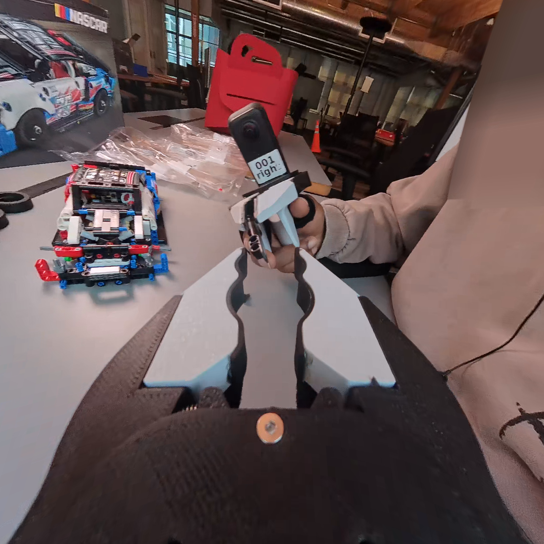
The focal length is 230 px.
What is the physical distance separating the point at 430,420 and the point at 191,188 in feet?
1.83

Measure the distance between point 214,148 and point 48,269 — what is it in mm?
429

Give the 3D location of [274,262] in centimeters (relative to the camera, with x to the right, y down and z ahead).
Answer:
(0.2, -0.9, 21.3)

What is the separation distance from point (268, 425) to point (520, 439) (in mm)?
226

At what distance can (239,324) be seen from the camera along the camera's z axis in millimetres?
82

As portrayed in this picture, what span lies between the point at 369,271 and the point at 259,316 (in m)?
0.22

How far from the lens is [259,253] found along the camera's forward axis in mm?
139

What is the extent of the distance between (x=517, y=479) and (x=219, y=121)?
3.675ft

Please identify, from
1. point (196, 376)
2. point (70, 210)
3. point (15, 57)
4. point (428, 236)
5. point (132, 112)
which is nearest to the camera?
point (196, 376)

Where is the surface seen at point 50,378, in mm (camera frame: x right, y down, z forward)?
(-168, 81, 173)

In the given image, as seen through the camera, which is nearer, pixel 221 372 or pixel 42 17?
pixel 221 372

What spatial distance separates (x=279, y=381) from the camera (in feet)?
0.69

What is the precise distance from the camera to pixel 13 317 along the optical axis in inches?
7.99

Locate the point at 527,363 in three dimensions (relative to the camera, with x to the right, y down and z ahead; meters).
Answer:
(0.196, 0.070, 0.175)

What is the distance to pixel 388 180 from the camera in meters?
1.14

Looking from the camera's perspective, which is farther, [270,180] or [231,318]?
[270,180]

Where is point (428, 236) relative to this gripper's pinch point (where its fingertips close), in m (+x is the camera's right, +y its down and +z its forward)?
(0.210, -0.033, 0.152)

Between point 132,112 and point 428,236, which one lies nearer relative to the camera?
point 428,236

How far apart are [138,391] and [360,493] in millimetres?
55

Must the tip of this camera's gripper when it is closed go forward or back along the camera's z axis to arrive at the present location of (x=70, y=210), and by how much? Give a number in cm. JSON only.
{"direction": "forward", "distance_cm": 11.6}

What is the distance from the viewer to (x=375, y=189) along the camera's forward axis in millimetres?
1234

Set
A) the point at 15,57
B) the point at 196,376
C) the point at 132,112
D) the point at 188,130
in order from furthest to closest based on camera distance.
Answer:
the point at 132,112 → the point at 188,130 → the point at 15,57 → the point at 196,376

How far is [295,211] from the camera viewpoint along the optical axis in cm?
21.6

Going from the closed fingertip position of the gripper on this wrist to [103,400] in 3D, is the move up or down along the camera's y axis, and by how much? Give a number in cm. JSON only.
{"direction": "down", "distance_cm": 4.7}

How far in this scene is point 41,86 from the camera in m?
0.41

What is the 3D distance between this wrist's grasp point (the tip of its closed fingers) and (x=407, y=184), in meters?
0.34

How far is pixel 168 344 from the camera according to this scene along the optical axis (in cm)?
7.3
